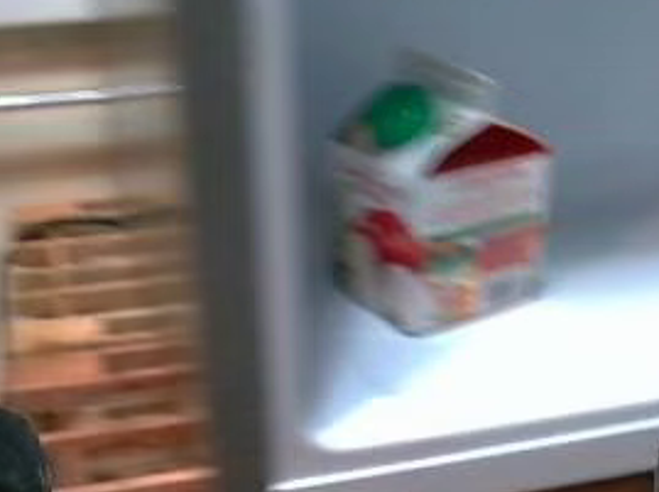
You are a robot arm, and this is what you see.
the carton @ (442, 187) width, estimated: 0.090 meters
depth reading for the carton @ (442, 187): 0.405 meters
